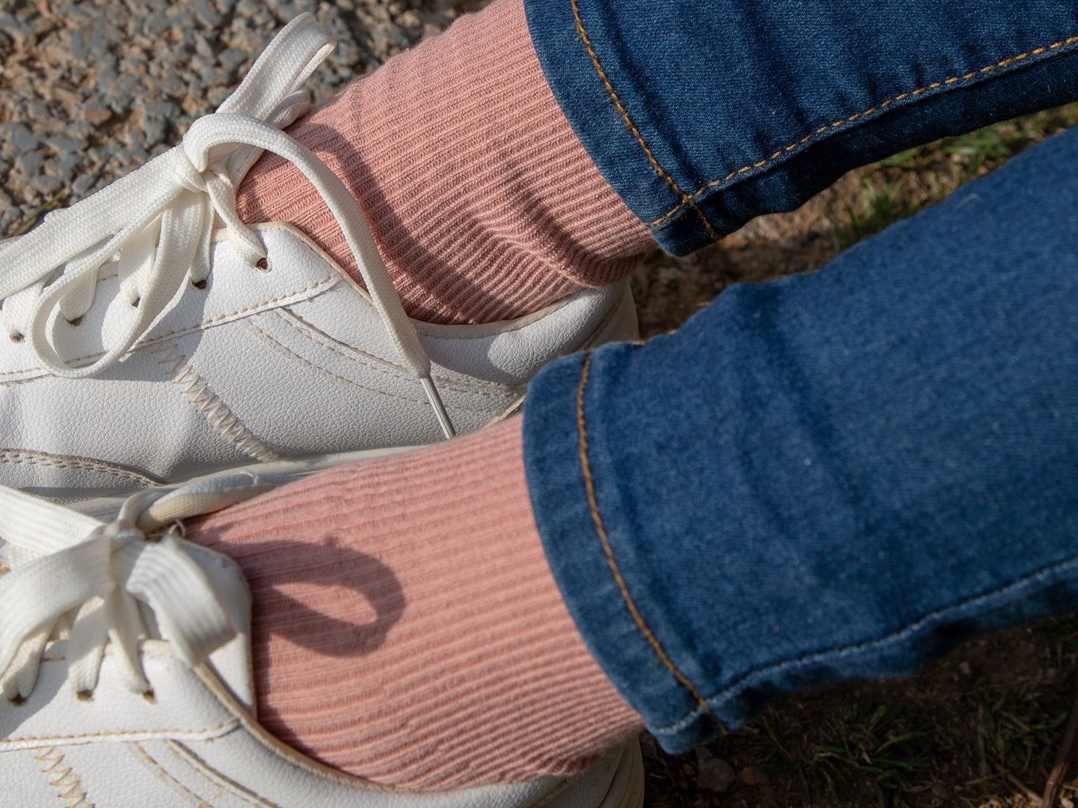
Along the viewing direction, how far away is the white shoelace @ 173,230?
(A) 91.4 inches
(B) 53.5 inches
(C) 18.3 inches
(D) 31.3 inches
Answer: (C)
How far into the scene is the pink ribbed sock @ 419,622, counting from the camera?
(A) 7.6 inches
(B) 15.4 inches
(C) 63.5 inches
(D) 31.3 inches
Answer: (B)
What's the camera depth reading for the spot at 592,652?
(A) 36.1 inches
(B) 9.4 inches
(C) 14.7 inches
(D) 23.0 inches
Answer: (C)
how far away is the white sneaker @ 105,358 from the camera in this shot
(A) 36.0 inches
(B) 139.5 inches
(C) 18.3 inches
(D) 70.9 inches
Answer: (C)
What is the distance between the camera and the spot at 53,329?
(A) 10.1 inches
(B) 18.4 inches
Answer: (B)
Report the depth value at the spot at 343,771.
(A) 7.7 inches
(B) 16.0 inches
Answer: (B)
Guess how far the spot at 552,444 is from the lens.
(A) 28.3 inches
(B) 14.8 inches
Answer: (B)
